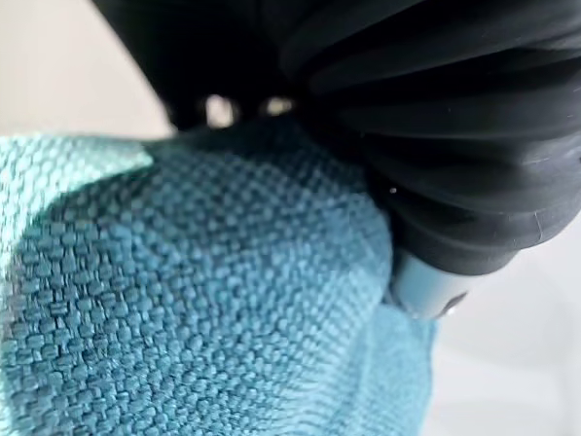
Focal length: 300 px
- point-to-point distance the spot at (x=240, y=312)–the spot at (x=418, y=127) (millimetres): 47
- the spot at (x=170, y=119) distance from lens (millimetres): 97
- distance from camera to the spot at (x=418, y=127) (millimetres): 55
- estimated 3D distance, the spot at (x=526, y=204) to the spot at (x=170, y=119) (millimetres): 94
